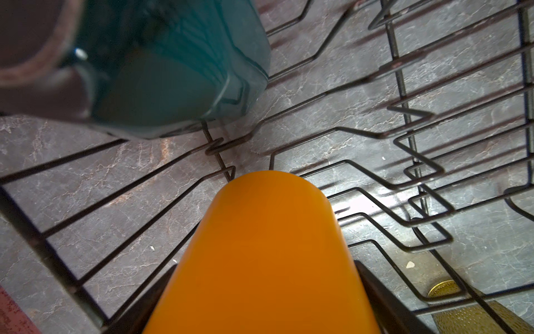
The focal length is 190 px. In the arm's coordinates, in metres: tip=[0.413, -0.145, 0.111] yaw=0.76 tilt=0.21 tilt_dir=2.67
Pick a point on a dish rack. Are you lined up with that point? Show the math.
Dish rack: at (427, 208)
Spot straight below the gripper: (272, 191)
Offset right in the picture ≈ 0.152 m
Offset up in the picture ≈ -0.014 m
Picture right, in the arm's axes = (cos(yaw), sin(yaw)) = (cos(0.76), sin(0.76)) = (0.725, 0.689)
Picture up, in the arm's axes = (-sin(yaw), cos(yaw)) = (-0.689, 0.725)
Move = offset right × picture right + offset up × picture up = 0.152 × (0.725, 0.689) + (-0.014) × (-0.689, 0.725) = (0.120, 0.095) m
Goal = tip + move = (0.413, -0.145) + (0.120, 0.095) = (0.533, -0.050) m
Distance to move = √(0.120² + 0.095²) = 0.153 m
Lined up (within 0.02 m)? 0.153 ≥ 0.02, so no
